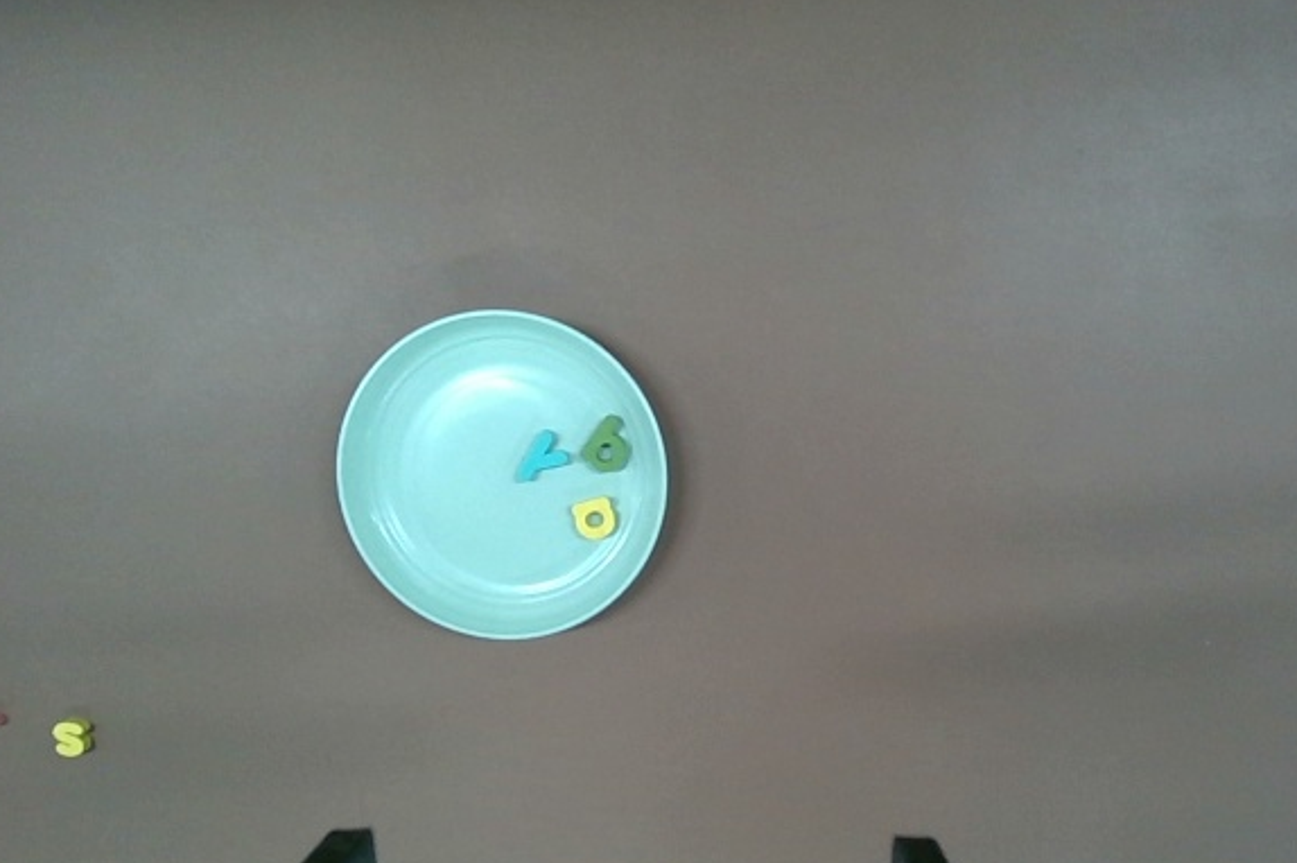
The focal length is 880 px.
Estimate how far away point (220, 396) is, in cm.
54.0
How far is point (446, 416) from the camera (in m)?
0.53
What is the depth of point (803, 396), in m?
0.53
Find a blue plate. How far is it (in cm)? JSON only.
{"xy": [500, 448], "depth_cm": 53.6}
